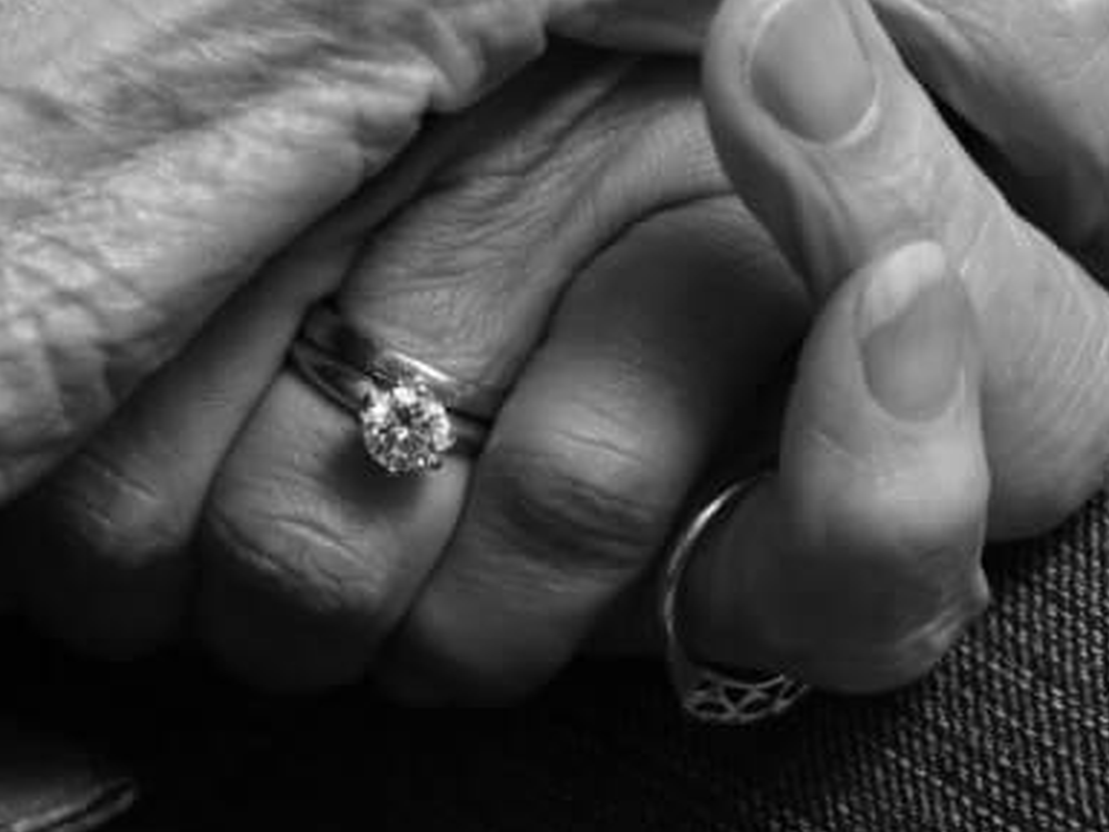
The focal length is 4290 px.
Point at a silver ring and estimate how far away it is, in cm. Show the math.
Location: (700, 677)
Edge pixels: (691, 515), (735, 723)
Apparent span = √((735 − 691)² + (723 − 515)²) = 213 px
Actual span ≈ 1.9 cm
Depth = focal length × actual span ÷ apparent span = 4290 × 1.9 ÷ 213 = 38.3 cm
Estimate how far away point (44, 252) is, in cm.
36.5
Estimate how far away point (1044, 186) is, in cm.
37.3
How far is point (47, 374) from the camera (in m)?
0.37
